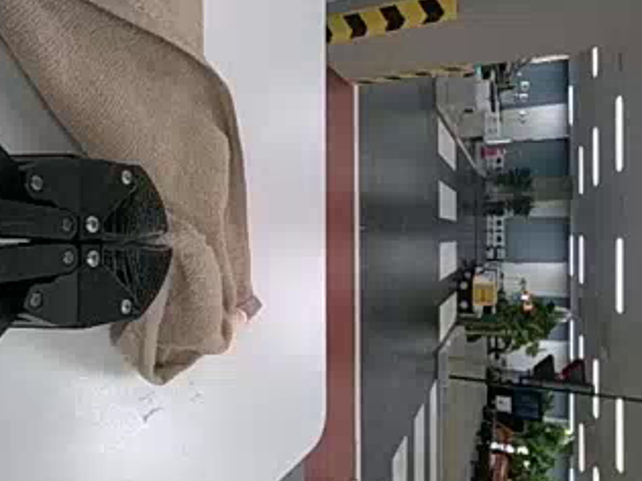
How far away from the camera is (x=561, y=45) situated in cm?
239.5

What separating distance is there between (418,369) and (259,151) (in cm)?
504.4

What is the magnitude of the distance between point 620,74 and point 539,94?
16.010ft

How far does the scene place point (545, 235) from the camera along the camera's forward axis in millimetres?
13116

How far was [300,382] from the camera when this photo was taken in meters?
0.538

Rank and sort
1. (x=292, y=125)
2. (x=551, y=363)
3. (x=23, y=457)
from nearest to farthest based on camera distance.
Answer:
(x=23, y=457) → (x=292, y=125) → (x=551, y=363)

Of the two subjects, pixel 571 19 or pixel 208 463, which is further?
pixel 571 19

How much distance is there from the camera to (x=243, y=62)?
44.3 cm

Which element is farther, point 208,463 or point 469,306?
point 469,306

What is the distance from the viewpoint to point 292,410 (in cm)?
52.0

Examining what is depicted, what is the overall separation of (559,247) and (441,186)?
8246 millimetres

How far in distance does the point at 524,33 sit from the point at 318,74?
2126 millimetres

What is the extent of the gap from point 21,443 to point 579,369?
21.799 ft

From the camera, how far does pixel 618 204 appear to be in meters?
7.373

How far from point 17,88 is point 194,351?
21.0 centimetres

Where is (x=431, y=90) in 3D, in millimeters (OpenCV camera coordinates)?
(1493, -2035, 5993)

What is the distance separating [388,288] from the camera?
157.58 inches

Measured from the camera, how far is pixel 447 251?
706.5 cm

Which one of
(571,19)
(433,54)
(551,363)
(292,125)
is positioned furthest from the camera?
(551,363)

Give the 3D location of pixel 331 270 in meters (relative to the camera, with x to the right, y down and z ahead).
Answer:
(0.063, 0.185, 2.786)

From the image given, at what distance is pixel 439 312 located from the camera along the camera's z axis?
6.394 m

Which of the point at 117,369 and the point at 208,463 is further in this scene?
the point at 208,463

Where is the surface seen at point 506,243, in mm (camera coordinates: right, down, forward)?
(5647, 93, 13477)
